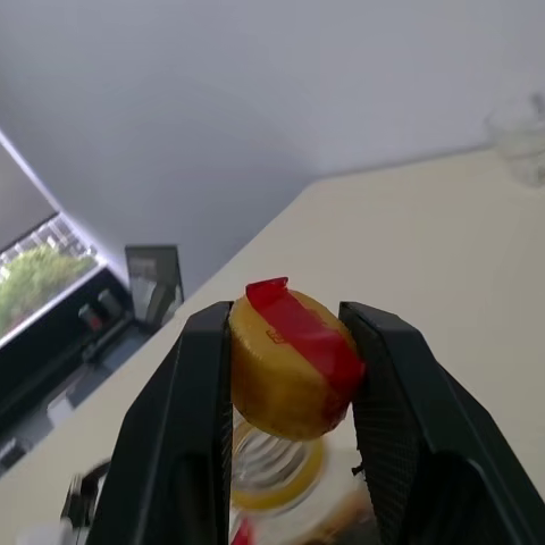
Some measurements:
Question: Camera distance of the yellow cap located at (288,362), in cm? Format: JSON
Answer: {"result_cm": 7.7}

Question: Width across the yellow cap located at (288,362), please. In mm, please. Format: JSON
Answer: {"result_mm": 27}

